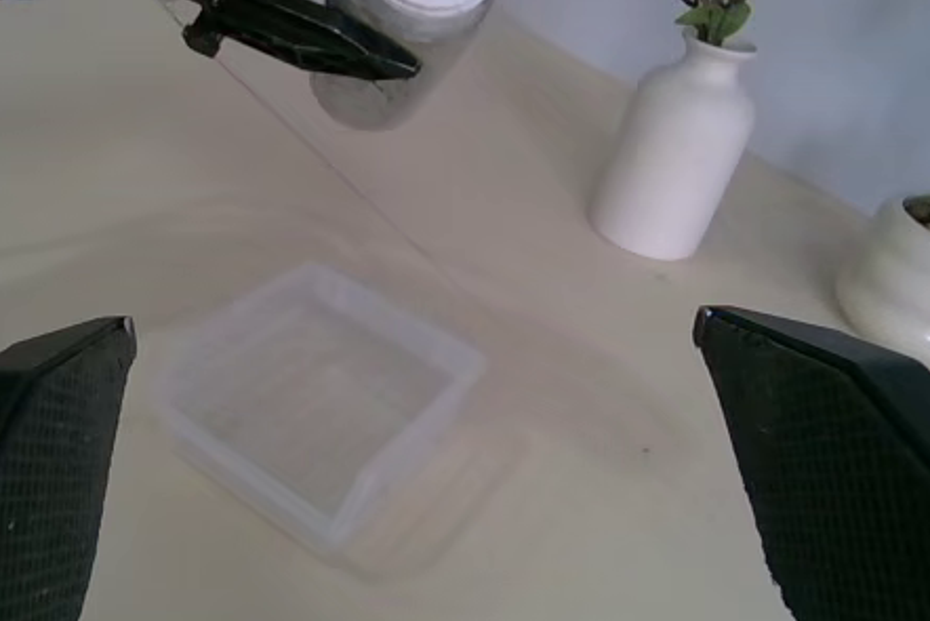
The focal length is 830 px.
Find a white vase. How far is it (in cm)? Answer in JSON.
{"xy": [668, 156], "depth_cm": 53.4}
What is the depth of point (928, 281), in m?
0.487
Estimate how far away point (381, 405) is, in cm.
39.0
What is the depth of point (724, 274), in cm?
55.9
